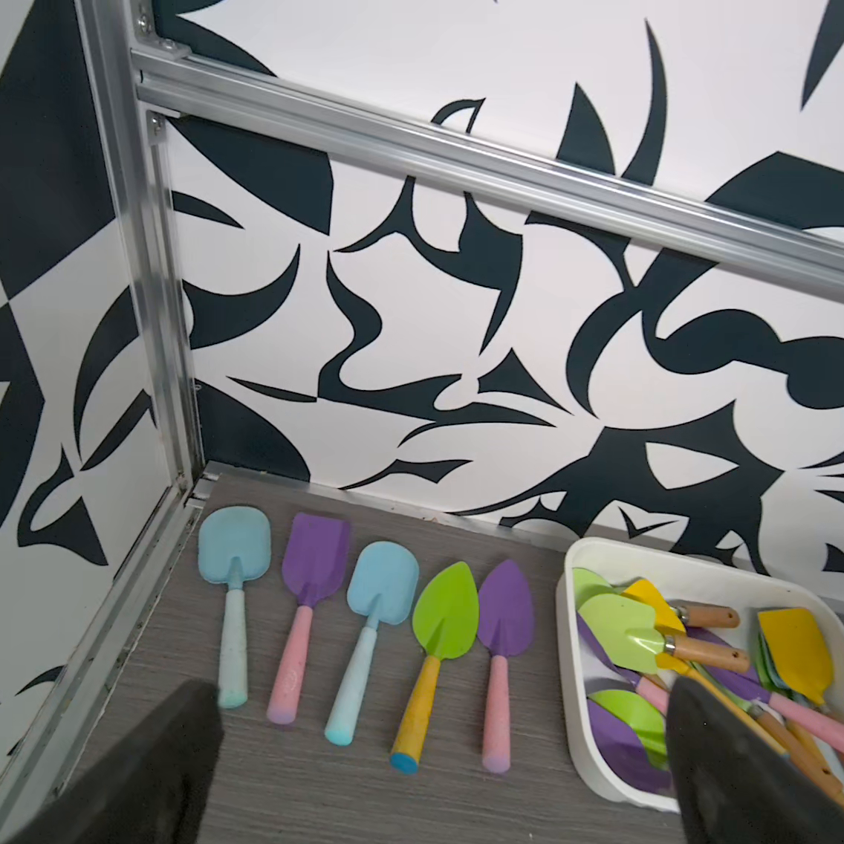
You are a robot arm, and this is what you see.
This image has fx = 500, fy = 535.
How far do the fingertips need to slide left or right to match up with the pink handle at column 294, row 654? I need it in cm. Digits only. Positive means right.
-13

How far is it, along the gripper's heading, from the fingertips to the pink handle at column 294, row 654? I need it in cm. Digits only.
27

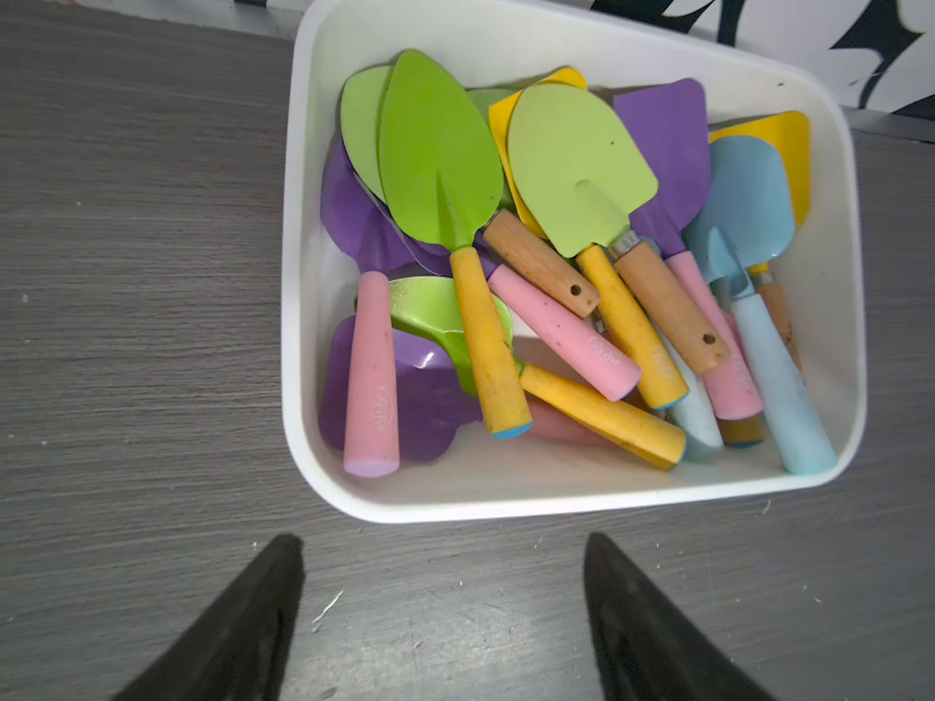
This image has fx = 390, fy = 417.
How far do the fingertips need to slide left or right to match up with the shallow white plastic storage box at column 498, row 42? I need it in cm. Digits only. Positive means right.
+3

How far is it, along the gripper's heading, from the fingertips to the pink handle at column 606, row 368? I need it in cm. Digits only.
12

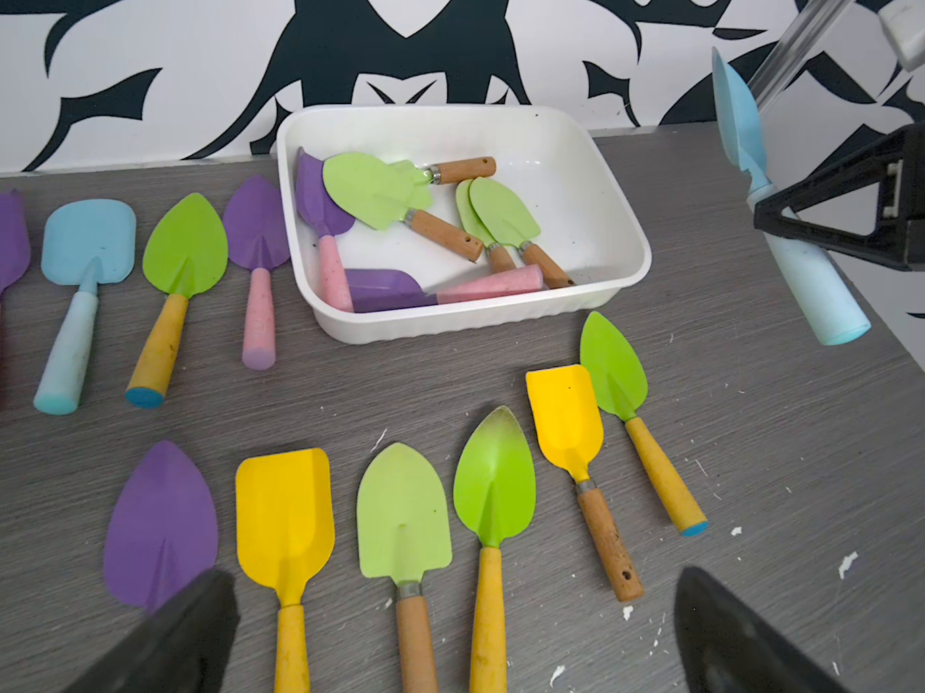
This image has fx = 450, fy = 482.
How far do the fingertips need to slide left or right to match up with the shovel at column 568, row 419? I need it in cm. Digits only. Count right as positive.
+12

How far is it, along the gripper's heading, from the fingertips to the wooden handle at column 618, row 566? I need it in cm. Digits only.
18

